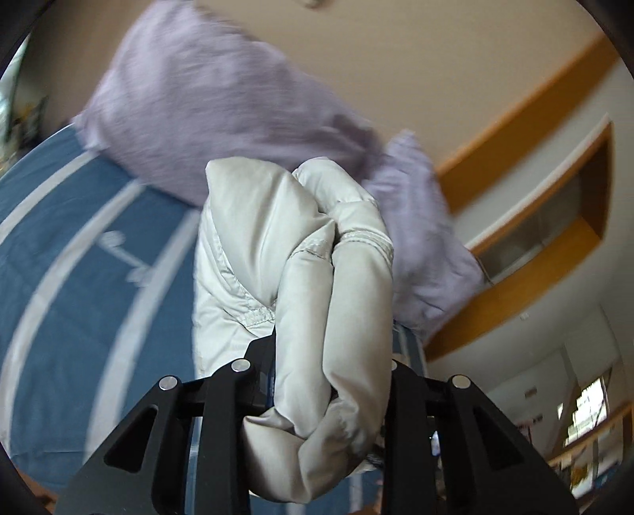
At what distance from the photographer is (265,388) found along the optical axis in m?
0.072

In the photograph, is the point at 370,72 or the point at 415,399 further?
the point at 370,72

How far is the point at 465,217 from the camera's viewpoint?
0.661 m

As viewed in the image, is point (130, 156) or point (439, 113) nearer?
point (130, 156)

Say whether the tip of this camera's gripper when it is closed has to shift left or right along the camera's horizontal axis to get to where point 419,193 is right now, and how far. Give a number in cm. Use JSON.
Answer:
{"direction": "right", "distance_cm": 22.9}

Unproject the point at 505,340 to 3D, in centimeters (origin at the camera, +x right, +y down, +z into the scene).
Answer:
(143.4, 64.6, 134.8)

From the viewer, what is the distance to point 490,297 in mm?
1347

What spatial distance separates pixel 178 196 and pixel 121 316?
0.242m

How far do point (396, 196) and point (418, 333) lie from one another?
504 mm

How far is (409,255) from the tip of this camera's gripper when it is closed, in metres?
0.469

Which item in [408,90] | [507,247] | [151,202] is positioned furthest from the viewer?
[507,247]

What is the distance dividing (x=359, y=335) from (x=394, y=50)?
575 millimetres

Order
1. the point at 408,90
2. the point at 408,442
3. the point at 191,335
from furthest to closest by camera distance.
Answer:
the point at 408,90 → the point at 191,335 → the point at 408,442

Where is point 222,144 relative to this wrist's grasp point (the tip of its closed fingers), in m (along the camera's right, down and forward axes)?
(-0.148, -0.211, 0.218)

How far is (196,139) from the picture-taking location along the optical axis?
33.1 centimetres

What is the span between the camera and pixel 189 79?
274mm

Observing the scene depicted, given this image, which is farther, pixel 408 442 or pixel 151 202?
pixel 151 202

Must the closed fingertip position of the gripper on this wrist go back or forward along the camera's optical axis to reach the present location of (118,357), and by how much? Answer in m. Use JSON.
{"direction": "forward", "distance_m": 0.068}

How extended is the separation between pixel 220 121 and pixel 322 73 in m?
0.250

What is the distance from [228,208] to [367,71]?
0.499 meters

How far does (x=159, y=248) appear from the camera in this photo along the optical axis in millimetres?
320

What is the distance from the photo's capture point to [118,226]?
0.931ft

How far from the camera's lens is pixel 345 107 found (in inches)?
15.37

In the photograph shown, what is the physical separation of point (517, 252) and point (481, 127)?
3.963 ft

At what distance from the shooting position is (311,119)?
0.372 metres

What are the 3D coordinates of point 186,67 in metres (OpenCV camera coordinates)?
(-0.199, -0.293, 0.260)

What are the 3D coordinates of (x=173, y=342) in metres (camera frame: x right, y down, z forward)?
(-0.179, 0.111, 0.262)
